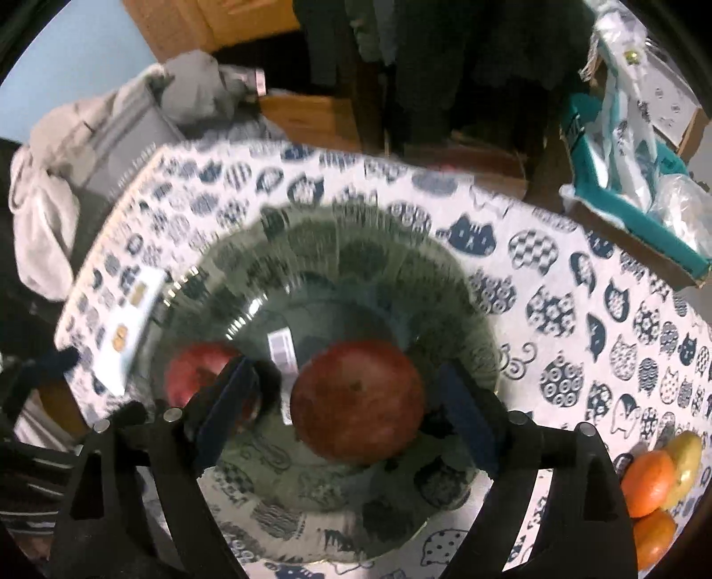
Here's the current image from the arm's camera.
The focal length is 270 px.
nearer to lens (pixel column 272, row 318 / pixel column 311, row 500):
pixel column 311, row 500
nearer to lens (pixel column 307, row 459 / pixel column 243, row 274):
pixel column 307, row 459
nearer to lens (pixel column 249, row 325 / pixel column 422, row 334):
pixel column 422, row 334
pixel column 448, row 71 depth:
28.2 centimetres
real distance pixel column 311, row 500 to pixel column 249, row 325:
15.1 centimetres
